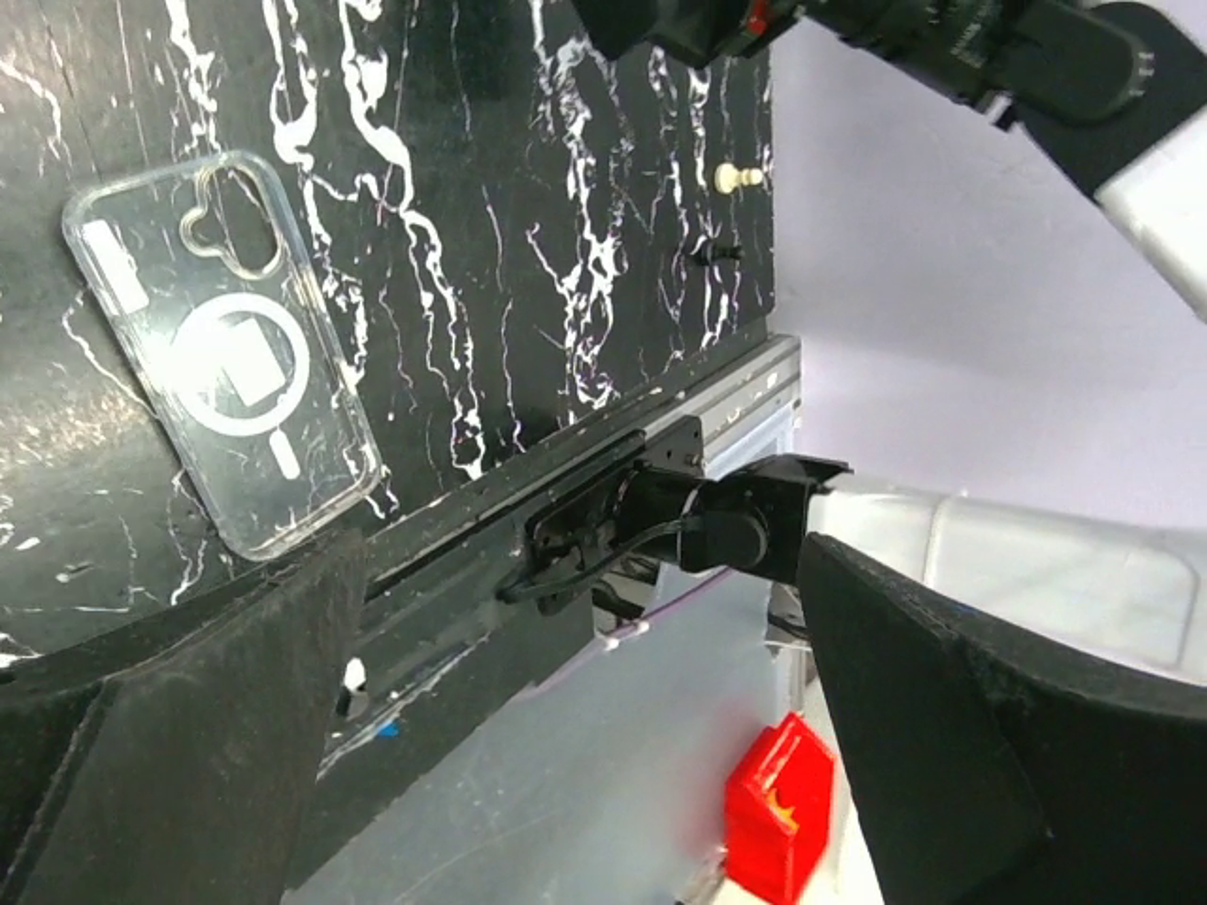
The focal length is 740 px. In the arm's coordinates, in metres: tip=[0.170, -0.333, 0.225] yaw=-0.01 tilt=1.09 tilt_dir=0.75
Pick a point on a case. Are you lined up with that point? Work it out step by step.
Case: pixel (223, 330)
Spot straight below the gripper: (125, 434)
Gap right in the picture ≈ 0.038 m
Gap up in the picture ≈ 0.035 m
Picture right, in the arm's axes = (cos(yaw), sin(yaw)) = (cos(-0.01), sin(-0.01)) = (1.000, -0.010)
Picture up, in the arm's axes = (-sin(yaw), cos(yaw)) = (0.010, 1.000)
Move = gap right × picture right + gap up × picture up = 0.038 × (1.000, -0.010) + 0.035 × (0.010, 1.000) = (0.038, 0.035) m
New position = tip + move = (0.170, -0.333) + (0.038, 0.035) = (0.208, -0.298) m
Distance to move = √(0.038² + 0.035²) = 0.052 m
Lined up (within 0.02 m)? 0.052 ≥ 0.02, so no
